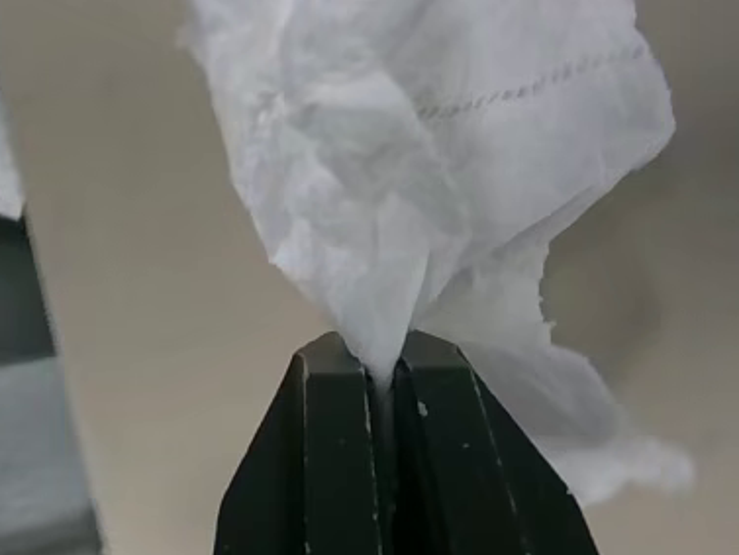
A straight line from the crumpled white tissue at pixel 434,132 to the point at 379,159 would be 1.0 cm long.
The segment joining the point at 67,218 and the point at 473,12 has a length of 6.5 cm.
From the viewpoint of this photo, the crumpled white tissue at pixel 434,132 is 10.2 cm away.
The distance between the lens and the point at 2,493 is 77.0 cm.
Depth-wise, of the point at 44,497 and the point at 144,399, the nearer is the point at 144,399.
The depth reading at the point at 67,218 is 11.3 cm.
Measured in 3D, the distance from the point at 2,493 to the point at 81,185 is 77.7 cm.
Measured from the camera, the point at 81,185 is 11.3 cm away.
